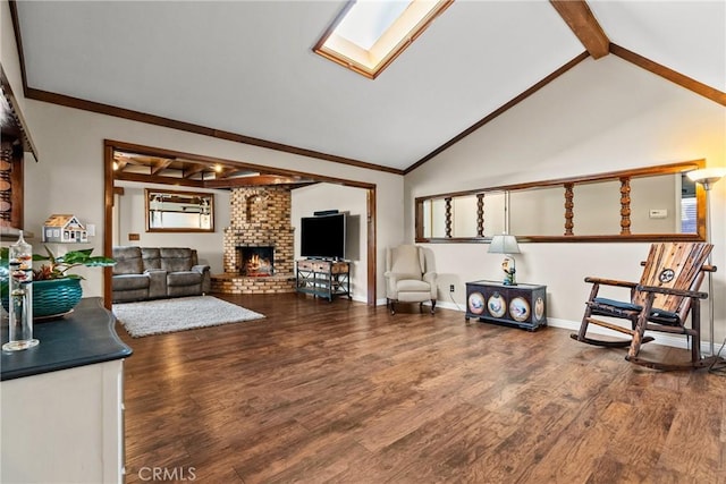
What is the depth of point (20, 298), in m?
1.063
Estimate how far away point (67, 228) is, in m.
2.830
